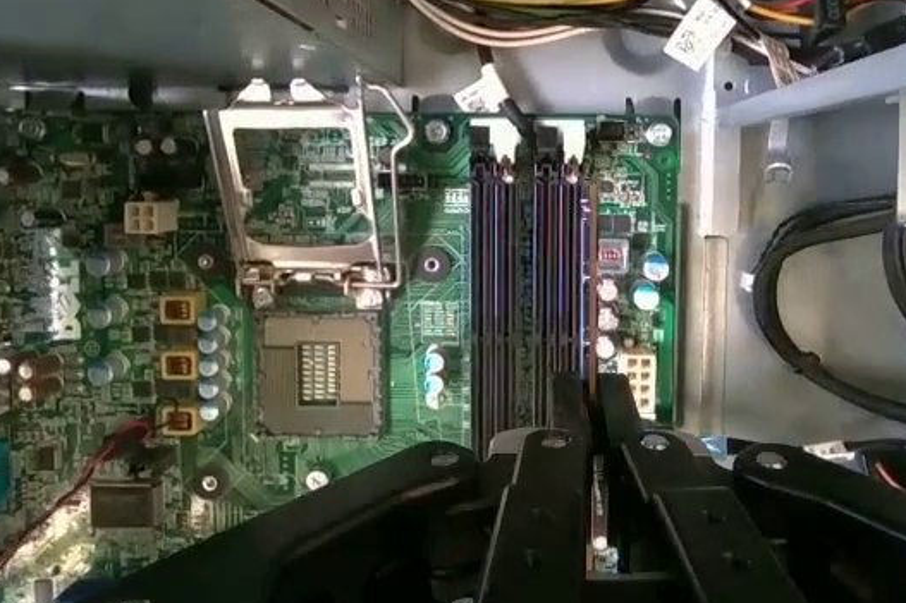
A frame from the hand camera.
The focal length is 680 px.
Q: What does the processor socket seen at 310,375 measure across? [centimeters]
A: Approximately 4.0cm
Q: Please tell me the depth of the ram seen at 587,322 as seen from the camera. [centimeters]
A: Approximately 21.9cm
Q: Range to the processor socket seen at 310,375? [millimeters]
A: Approximately 225mm
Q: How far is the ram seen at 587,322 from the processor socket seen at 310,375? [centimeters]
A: Approximately 9.3cm
